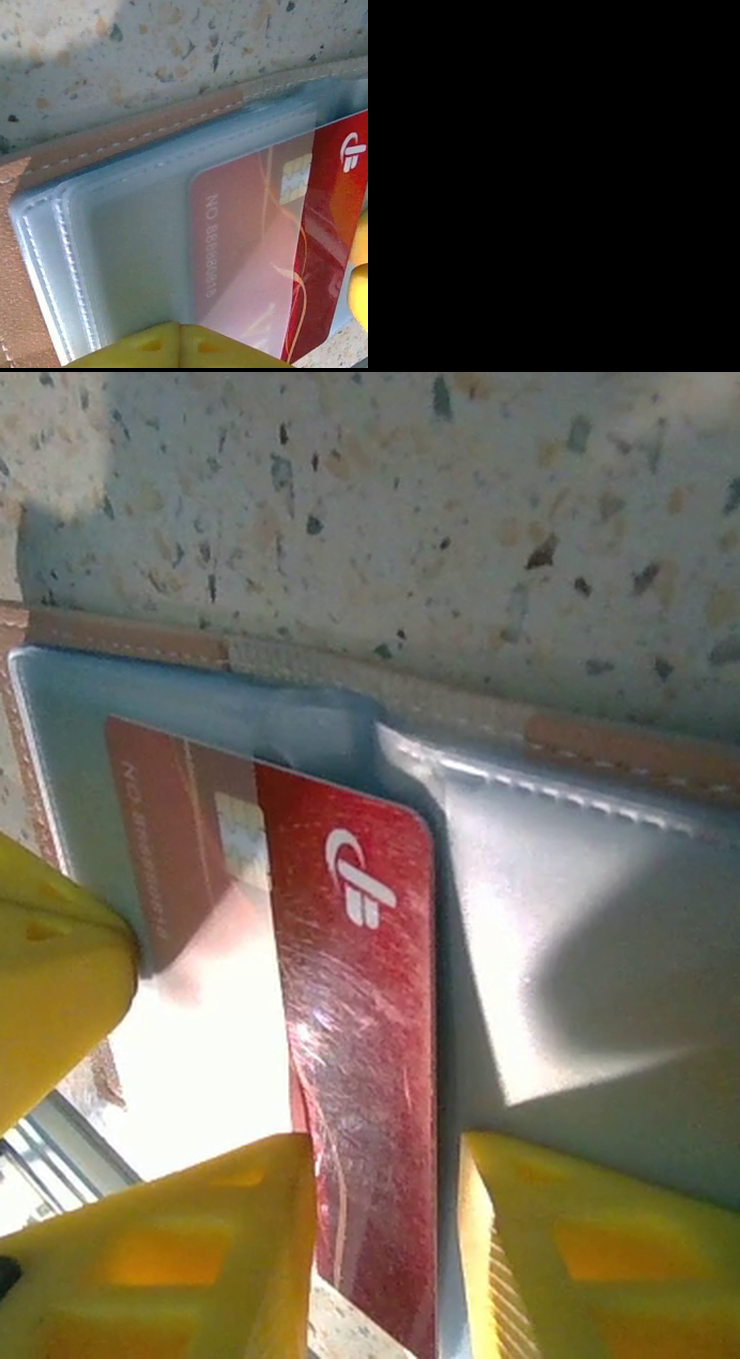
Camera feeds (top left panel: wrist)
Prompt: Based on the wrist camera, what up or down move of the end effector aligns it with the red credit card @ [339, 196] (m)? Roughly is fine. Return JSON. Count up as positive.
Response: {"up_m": 0.03}

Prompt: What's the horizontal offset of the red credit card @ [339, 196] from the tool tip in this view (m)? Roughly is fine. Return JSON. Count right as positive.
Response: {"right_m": 0.04}

